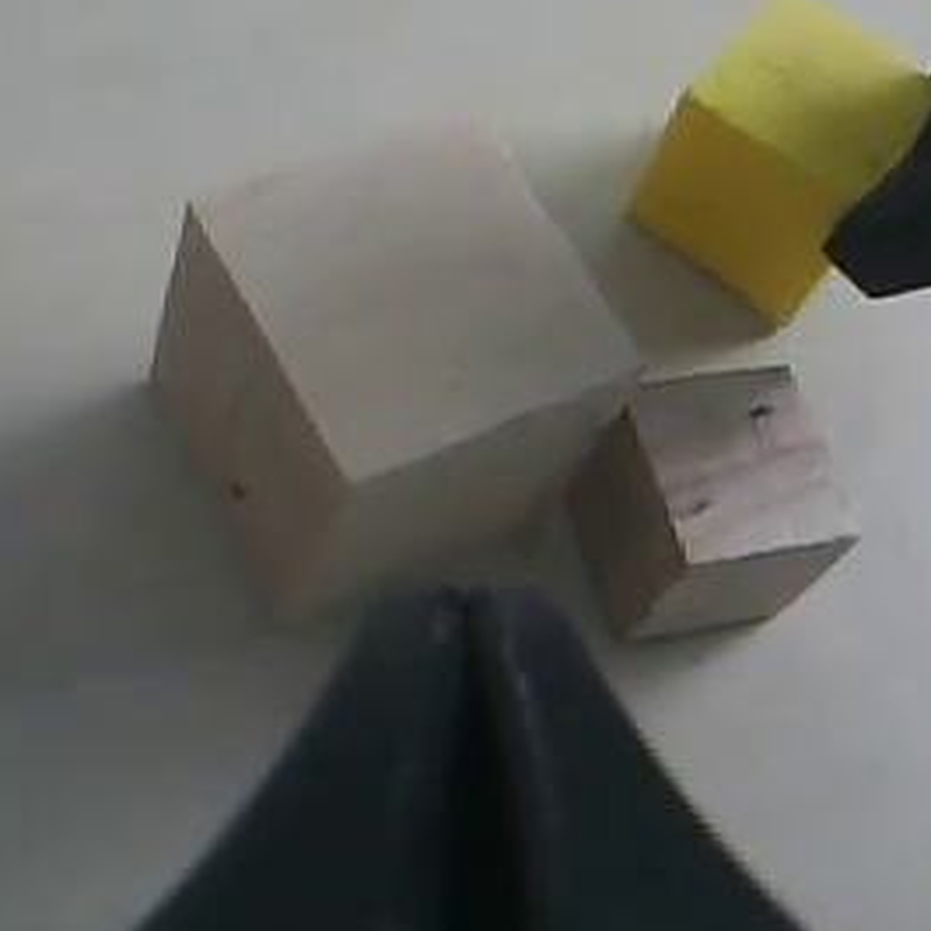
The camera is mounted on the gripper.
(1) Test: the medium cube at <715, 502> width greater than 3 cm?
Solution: Yes
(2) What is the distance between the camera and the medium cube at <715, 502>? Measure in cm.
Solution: It's 41.3 cm away.
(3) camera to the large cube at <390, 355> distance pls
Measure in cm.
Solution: 37.5 cm, roughly.
